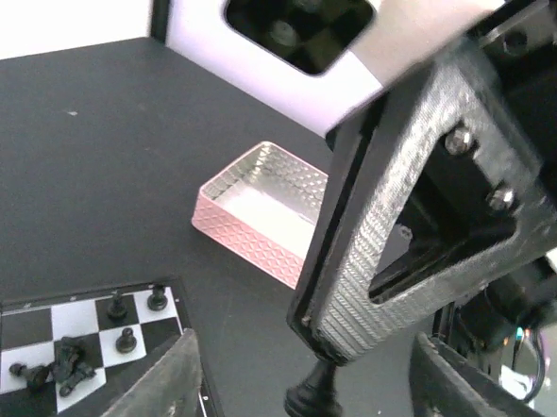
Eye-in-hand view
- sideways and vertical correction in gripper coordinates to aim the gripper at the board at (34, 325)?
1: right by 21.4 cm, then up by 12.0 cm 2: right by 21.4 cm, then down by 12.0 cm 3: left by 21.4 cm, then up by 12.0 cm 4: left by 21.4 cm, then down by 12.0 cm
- 4
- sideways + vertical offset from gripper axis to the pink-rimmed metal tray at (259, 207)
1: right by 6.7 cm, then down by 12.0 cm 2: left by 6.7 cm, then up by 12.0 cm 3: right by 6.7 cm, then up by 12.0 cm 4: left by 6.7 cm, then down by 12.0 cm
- 4
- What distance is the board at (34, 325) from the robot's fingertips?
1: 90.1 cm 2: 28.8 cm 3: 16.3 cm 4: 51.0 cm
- 2
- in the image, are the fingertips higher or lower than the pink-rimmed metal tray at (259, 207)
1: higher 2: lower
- 2
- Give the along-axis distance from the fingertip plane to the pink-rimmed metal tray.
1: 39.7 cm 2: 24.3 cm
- 1
